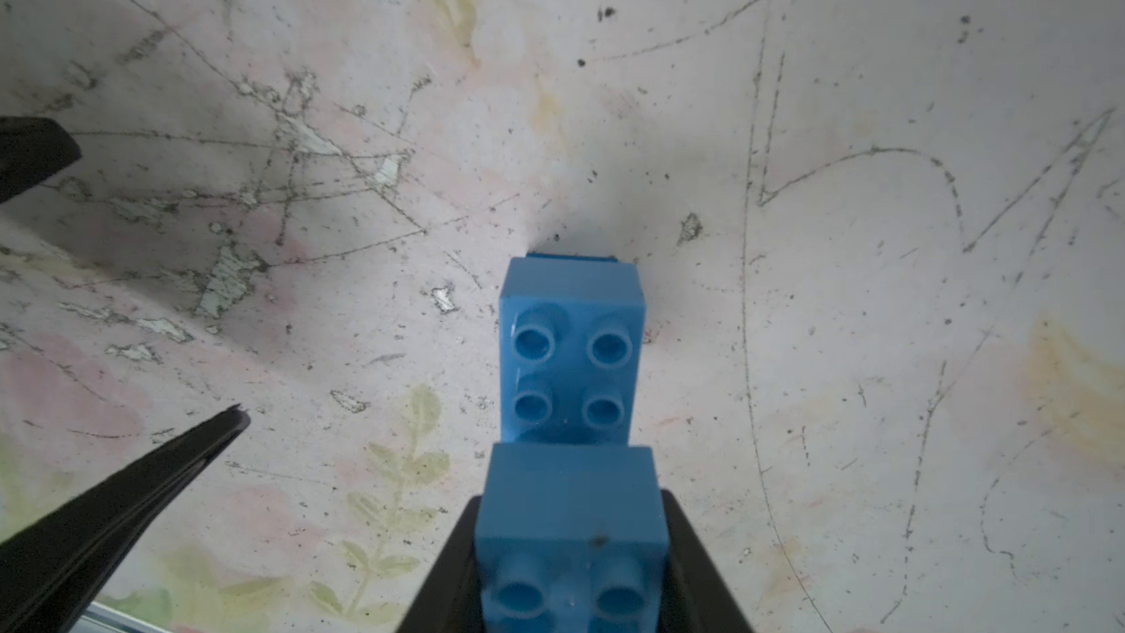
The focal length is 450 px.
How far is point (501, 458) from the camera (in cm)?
8.8
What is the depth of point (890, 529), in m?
0.203
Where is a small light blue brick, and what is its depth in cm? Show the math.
Location: (570, 525)
Opposite edges: (476, 556), (666, 560)
Apparent span = √((666 − 476)² + (560 − 556)²) = 190 px
True span ≈ 3.1 cm
Distance = focal length × true span ÷ apparent span = 450 × 3.1 ÷ 190 = 7.3 cm
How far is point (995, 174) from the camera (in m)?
0.139
